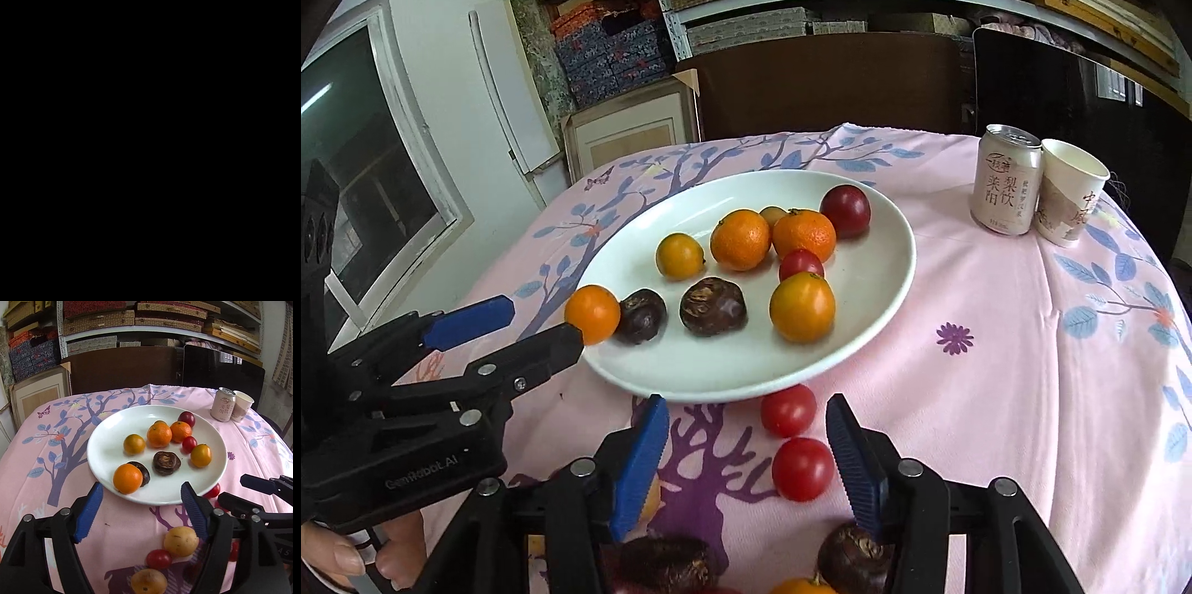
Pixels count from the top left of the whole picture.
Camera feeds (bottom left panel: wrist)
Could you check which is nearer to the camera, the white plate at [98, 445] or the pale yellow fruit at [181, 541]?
pale yellow fruit
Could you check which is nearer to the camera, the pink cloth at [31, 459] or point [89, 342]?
pink cloth at [31, 459]
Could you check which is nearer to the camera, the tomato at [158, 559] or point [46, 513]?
tomato at [158, 559]
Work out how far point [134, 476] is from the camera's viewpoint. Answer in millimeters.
160
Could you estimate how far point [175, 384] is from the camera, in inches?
41
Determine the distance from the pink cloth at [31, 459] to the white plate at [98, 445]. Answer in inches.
7
